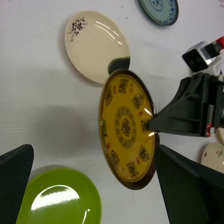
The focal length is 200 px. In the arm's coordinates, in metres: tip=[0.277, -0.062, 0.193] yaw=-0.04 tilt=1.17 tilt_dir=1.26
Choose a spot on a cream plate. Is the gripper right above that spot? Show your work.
Cream plate: pixel (95, 44)
Spot straight below the gripper: (30, 159)
Gap right in the image ≈ 0.107 m
Gap up in the image ≈ 0.228 m
Image right, in the arm's axes = (cos(yaw), sin(yaw)) = (cos(-0.04), sin(-0.04)) = (0.999, -0.040)
Image up, in the arm's axes = (-sin(yaw), cos(yaw)) = (0.040, 0.999)
Move = gap right × image right + gap up × image up = 0.107 × (0.999, -0.040) + 0.228 × (0.040, 0.999) = (0.116, 0.223) m
New position = tip + move = (0.277, -0.062) + (0.116, 0.223) = (0.393, 0.161) m
Length of the move = √(0.116² + 0.223²) = 0.251 m
Lined up (within 0.02 m)? 0.251 ≥ 0.02, so no
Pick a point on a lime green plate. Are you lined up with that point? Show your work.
Lime green plate: pixel (58, 210)
Spot straight below the gripper: (30, 159)
Gap right in the image ≈ 0.047 m
Gap up in the image ≈ -0.079 m
Image right, in the arm's axes = (cos(yaw), sin(yaw)) = (cos(-0.04), sin(-0.04)) = (0.999, -0.040)
Image up, in the arm's axes = (-sin(yaw), cos(yaw)) = (0.040, 0.999)
Move = gap right × image right + gap up × image up = 0.047 × (0.999, -0.040) + (-0.079) × (0.040, 0.999) = (0.044, -0.081) m
New position = tip + move = (0.277, -0.062) + (0.044, -0.081) = (0.321, -0.143) m
Length of the move = √(0.044² + (-0.081)²) = 0.092 m
Lined up (within 0.02 m)? 0.092 ≥ 0.02, so no
